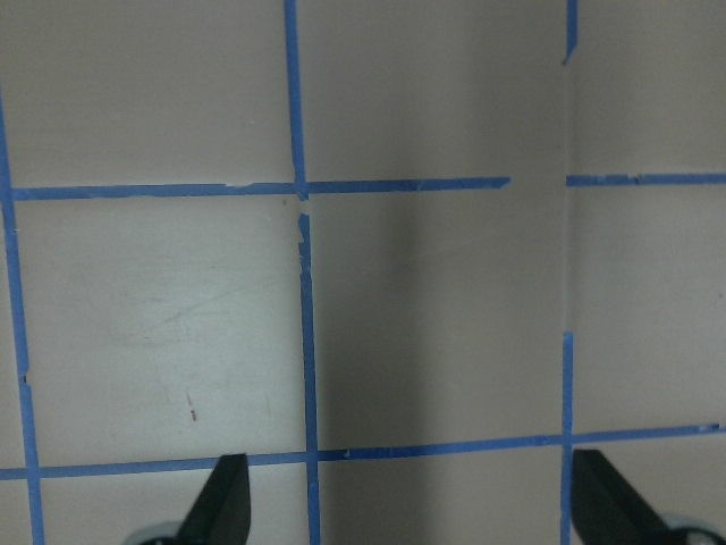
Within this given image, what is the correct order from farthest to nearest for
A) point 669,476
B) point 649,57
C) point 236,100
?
point 669,476
point 649,57
point 236,100

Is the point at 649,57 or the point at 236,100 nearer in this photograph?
the point at 236,100

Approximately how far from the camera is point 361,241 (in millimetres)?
463

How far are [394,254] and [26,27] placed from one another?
35.1 centimetres

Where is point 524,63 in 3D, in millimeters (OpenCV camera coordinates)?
(138, -183, 460)

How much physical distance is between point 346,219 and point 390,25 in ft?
0.55

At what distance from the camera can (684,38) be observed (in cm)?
47.2

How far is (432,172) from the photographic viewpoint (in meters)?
0.46

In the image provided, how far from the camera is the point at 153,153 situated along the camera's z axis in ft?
1.44

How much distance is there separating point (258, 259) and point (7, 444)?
0.27m

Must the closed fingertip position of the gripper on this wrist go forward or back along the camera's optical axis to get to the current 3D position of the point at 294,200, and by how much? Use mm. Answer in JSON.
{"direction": "forward", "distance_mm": 293}

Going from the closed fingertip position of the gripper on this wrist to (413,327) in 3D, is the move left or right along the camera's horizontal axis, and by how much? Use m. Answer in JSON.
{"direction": "right", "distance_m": 0.029}

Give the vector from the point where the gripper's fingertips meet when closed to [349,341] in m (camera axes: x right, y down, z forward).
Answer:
(-0.028, 0.004, 0.311)

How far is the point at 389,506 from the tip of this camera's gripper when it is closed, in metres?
0.37

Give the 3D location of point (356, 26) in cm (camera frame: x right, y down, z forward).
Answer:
(-0.9, -20.7, 44.3)

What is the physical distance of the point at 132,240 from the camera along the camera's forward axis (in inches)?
17.45

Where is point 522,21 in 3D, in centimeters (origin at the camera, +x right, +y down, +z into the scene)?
(13.4, -21.8, 45.6)

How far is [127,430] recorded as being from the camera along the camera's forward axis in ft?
1.51

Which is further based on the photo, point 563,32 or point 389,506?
point 389,506

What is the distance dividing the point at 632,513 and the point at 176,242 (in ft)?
1.34

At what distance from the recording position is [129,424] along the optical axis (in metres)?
0.46

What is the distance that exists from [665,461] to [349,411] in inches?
12.51

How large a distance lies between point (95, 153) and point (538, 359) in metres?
0.43

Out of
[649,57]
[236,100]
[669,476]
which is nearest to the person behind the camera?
[236,100]

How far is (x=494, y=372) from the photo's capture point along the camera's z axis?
0.49 metres

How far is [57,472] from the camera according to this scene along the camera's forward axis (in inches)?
17.99

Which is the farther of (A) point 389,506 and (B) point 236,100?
(A) point 389,506
